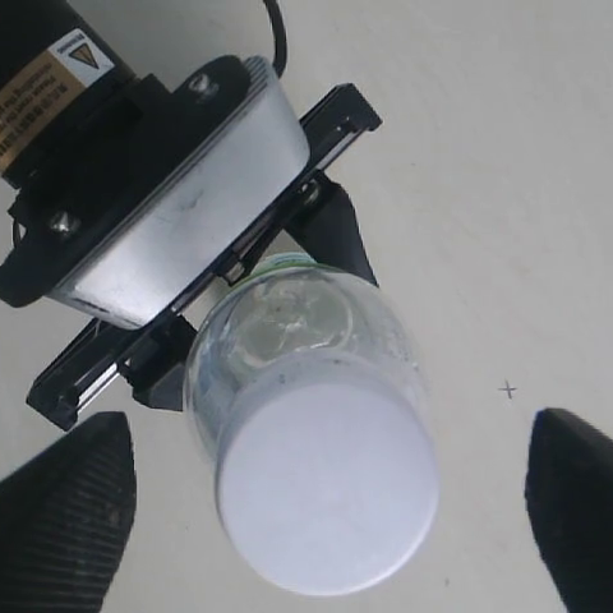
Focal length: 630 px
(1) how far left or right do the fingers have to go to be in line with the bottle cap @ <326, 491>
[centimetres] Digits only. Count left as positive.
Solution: +0.2
